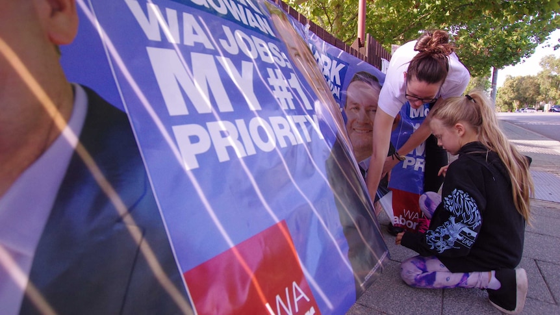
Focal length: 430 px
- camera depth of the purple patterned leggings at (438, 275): 1.614 metres
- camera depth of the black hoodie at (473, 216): 1.471 metres
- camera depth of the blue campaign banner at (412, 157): 2.207 metres
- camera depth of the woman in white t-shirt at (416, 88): 1.662 metres
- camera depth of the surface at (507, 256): 1.539 metres
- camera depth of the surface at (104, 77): 0.788 metres
